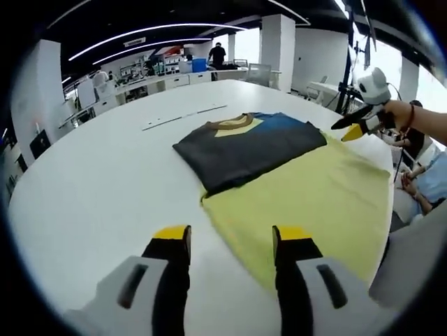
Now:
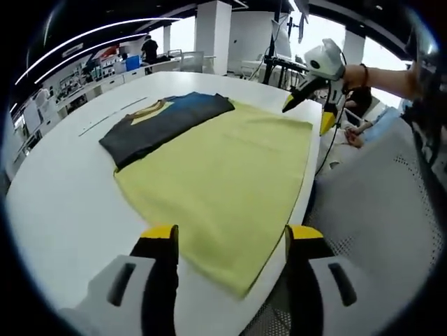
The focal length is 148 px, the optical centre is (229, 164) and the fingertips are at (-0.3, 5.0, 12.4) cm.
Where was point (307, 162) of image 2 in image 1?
[386, 217]
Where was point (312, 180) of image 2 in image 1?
[387, 236]
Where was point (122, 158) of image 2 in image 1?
[216, 183]
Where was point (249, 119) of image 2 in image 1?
[343, 160]
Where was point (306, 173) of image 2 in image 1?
[385, 230]
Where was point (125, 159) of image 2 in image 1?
[219, 184]
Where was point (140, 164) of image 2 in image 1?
[236, 194]
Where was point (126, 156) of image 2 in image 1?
[221, 181]
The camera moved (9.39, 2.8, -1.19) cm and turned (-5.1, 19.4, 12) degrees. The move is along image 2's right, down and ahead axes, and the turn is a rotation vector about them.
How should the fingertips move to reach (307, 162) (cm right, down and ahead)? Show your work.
In image 1: (386, 217)
Lens distortion: too large to triangulate
Estimated depth ≈ 23.5 cm
Right of the camera ≈ 13.7 cm
Down from the camera ≈ -0.3 cm
From the fingertips = (right, down, depth) − fingertips = (13.7, -0.3, 23.5) − (-0.3, 5.0, 12.4) = (14.0, -5.3, 11.1) cm
Would closing now pinch that exact spot? no
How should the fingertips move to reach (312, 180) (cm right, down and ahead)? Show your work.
In image 1: (387, 236)
Lens distortion: too large to triangulate
Estimated depth ≈ 20.6 cm
Right of the camera ≈ 13.0 cm
Down from the camera ≈ 2.5 cm
From the fingertips = (right, down, depth) − fingertips = (13.0, 2.5, 20.6) − (-0.3, 5.0, 12.4) = (13.3, -2.5, 8.2) cm
Would closing now pinch that exact spot? no
